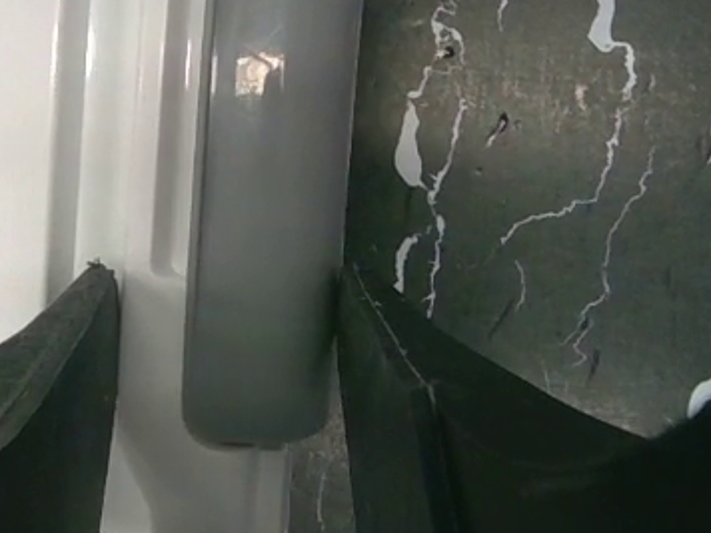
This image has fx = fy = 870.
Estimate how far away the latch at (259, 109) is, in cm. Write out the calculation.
Actual span ~ 2.5 cm
Opposite edges: (205, 105), (352, 117)
Span in the image = sqrt((352 - 205)**2 + (117 - 105)**2) = 147 px
Distance from the camera = focal length * actual span / span in the image = 870 * 2.5 / 147 = 14.8 cm
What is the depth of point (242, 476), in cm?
14.5
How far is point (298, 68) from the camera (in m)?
0.141
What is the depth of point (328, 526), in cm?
29.4
